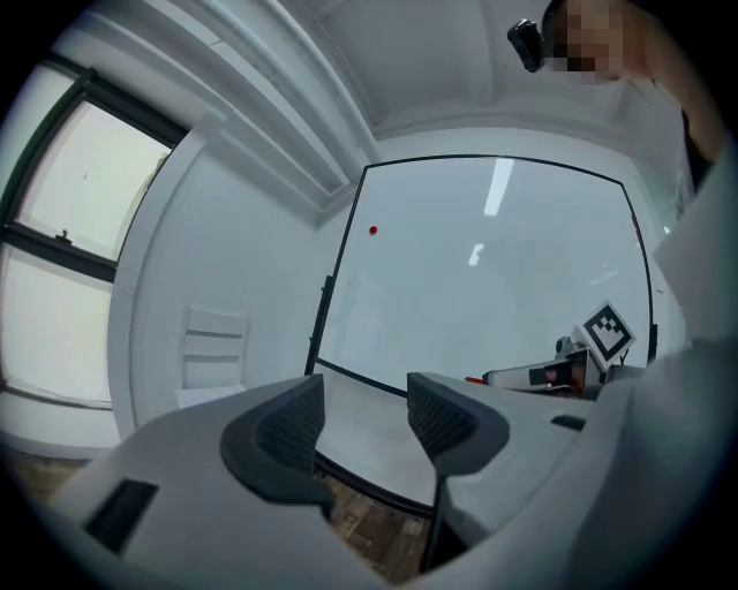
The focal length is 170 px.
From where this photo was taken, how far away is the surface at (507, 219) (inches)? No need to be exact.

Roughly 18 inches from the viewpoint.

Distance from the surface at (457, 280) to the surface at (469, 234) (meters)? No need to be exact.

That's roughly 0.16 meters.

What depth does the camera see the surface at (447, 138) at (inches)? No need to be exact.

Estimated at 40 inches.

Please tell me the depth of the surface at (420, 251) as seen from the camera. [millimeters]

556 millimeters, roughly.

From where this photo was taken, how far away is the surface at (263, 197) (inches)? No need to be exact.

About 35 inches from the camera.

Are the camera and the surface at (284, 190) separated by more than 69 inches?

Nope

